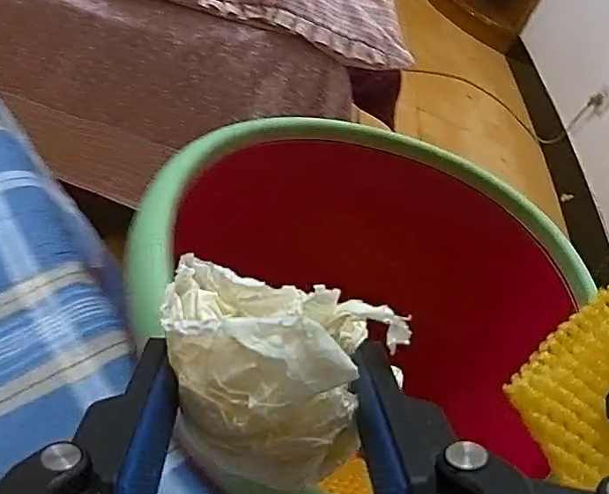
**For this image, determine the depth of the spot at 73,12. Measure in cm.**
approximately 57.8 cm

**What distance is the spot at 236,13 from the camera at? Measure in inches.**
approximately 23.6 in

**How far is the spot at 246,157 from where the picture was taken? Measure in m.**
approximately 0.279 m

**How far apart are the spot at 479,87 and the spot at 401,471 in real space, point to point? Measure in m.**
approximately 1.984 m

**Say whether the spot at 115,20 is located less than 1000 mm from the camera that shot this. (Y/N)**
Y

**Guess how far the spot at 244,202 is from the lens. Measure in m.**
approximately 0.297 m

